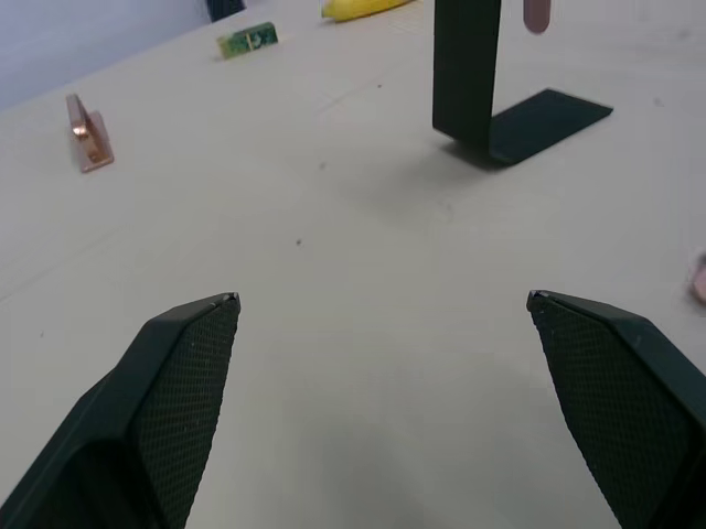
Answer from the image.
**Question:** What's the depth of the spot at pixel [660, 357] in this frame (centimeters)? A rough figure will do. Tell me briefly.
**Answer:** Somewhere near 7 centimetres.

**Question:** quick q: the spot at pixel [175, 25] farther from cam than the spot at pixel [669, 440]? Reply YES or NO.
**Answer:** YES

**Question:** Tell me the distance between the spot at pixel [672, 352] and the spot at pixel [179, 359]. Measure in centimeters. A rough figure will do. Tell me briefly.
**Answer:** They're about 8 centimetres apart.

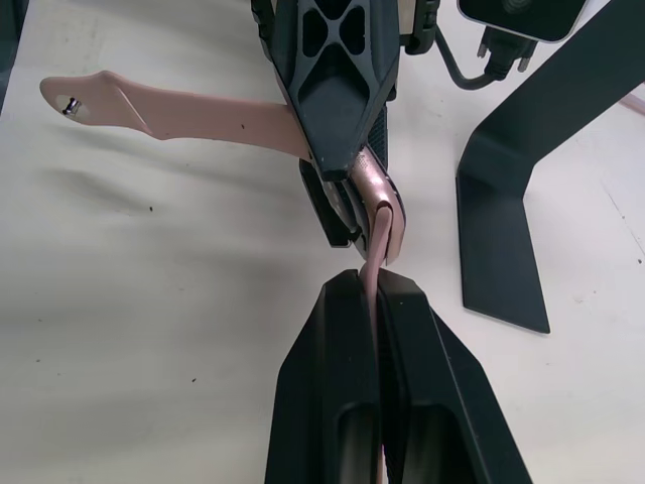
**Question:** What's the depth of the spot at pixel [426, 25] in this frame (centimeters)? A rough figure will do. Tell me briefly.
**Answer:** Somewhere near 13 centimetres.

**Question:** quick q: the spot at pixel [410, 363] farther from cam than the spot at pixel [158, 341]? Reply YES or NO.
**Answer:** NO

**Question:** Tell me the distance between the spot at pixel [426, 25] and the spot at pixel [541, 112]. Measure in centimeters. A rough figure will do. Tell me briefly.
**Answer:** They're about 13 centimetres apart.

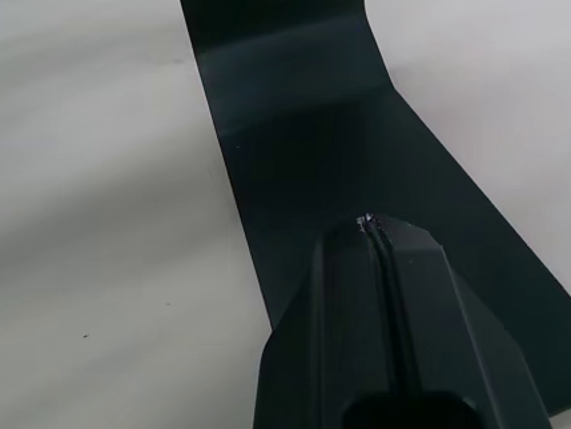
**Question:** What's the depth of the spot at pixel [417, 288] in this frame (centimeters)? A rough figure will do. Tell me briefly.
**Answer:** Somewhere near 7 centimetres.

**Question:** quick q: the spot at pixel [225, 335] farther from cam than the spot at pixel [67, 219]? Reply YES or NO.
**Answer:** NO

**Question:** Tell me the distance between the spot at pixel [67, 219] and the spot at pixel [121, 341]. Measure in centimeters. A rough figure will do. Tell me briefly.
**Answer:** They're about 4 centimetres apart.

